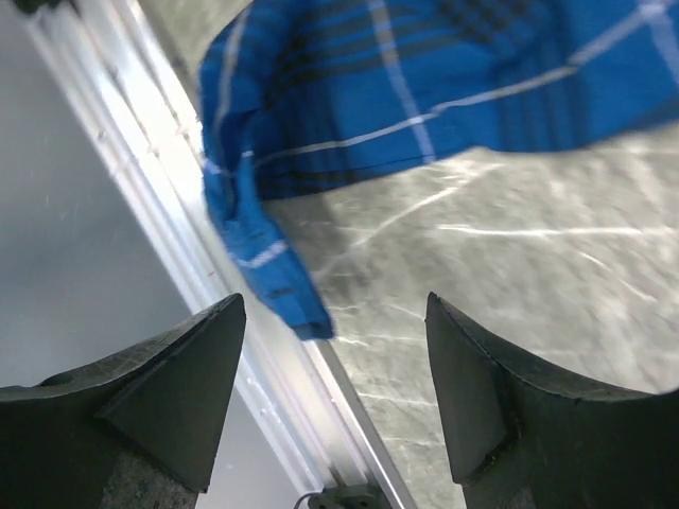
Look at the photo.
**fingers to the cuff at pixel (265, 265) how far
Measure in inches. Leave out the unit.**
1.5

